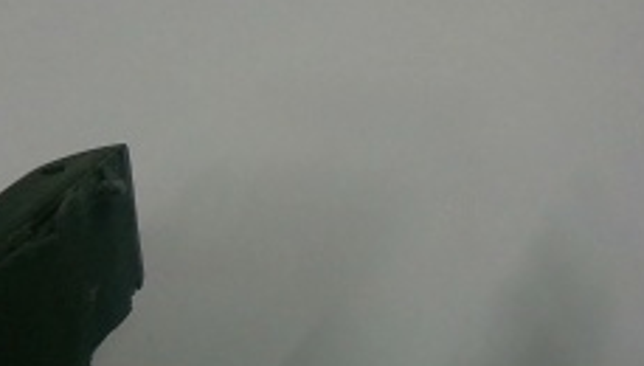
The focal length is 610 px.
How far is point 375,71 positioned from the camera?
18.3 centimetres

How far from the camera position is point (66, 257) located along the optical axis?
0.251ft

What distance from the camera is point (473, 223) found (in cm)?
15.5

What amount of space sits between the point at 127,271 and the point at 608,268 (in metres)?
0.115

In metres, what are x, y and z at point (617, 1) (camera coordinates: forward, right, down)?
(0.205, 0.105, -0.065)

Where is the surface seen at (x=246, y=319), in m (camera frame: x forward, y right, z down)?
(0.140, -0.016, 0.030)

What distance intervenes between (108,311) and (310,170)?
8.3cm

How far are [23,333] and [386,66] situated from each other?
136 mm

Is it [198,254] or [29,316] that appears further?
[198,254]

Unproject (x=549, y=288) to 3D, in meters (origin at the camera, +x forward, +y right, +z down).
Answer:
(0.145, 0.055, 0.026)

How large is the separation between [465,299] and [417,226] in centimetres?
2.2

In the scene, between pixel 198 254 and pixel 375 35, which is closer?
pixel 198 254

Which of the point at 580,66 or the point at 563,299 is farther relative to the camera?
the point at 580,66

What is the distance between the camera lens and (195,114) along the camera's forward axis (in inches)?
6.77

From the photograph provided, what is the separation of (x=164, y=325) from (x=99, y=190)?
2.48 inches

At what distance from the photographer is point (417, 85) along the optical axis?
7.09 inches

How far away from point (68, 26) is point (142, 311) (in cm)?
9.6

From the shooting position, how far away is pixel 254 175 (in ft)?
0.529

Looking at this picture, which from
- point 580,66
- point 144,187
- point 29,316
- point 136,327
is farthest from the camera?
point 580,66

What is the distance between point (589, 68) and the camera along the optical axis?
0.610ft

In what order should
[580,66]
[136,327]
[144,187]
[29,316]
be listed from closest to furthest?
[29,316] < [136,327] < [144,187] < [580,66]

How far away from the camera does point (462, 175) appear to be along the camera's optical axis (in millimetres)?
163

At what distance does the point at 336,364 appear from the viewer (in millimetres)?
135
